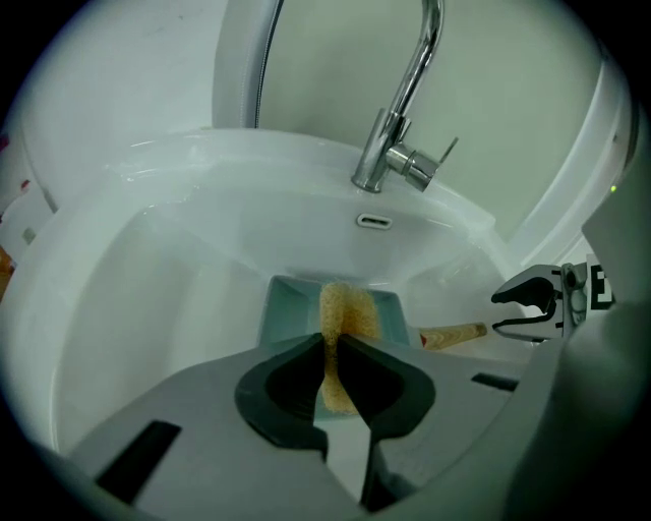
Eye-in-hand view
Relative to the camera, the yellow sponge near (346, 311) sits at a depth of 108 mm.
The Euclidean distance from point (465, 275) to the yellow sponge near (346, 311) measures 359 mm.
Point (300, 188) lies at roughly 162 mm from the camera.
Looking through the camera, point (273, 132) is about 176 mm away.
